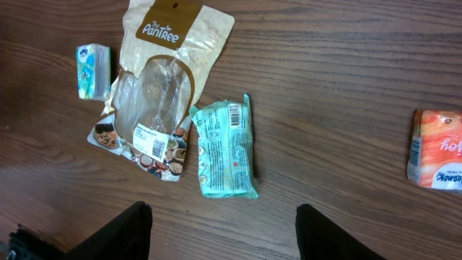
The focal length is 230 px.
How much reach is still needed along the approach axis to get level with the teal packet near (x=225, y=153)? Reply in plain English.
Answer: Depth-wise, along the approach, the teal packet near (x=225, y=153) lies in front of the fingers by 0.178m.
how far in front of the tool tip is the orange packet near (x=435, y=150), along the approach
Reply in plain English.
Answer: Looking down the gripper's axis, the fingertips are behind the orange packet near (x=435, y=150) by 0.117m.
Left of the end effector or right of it, where's the orange packet near (x=435, y=150)? Reply in plain English.
Answer: Compared with the jaws, the orange packet near (x=435, y=150) is off to the right.
Tell me the sideways offset of the small tissue pack near (x=93, y=70) relative to the end effector. Reply in plain English.
Answer: The lateral offset of the small tissue pack near (x=93, y=70) from the gripper fingertips is 0.183m left.
I'm aiming for the brown snack bag near (x=162, y=86): left or right from here? Reply in plain English.
Answer: To grasp the brown snack bag near (x=162, y=86), the jaws have to slide left.
Determine the axial distance between the fingertips and the small tissue pack near (x=93, y=70). Reply in plain English.
Answer: The gripper's remaining advance to be level with the small tissue pack near (x=93, y=70) is 0.243m.
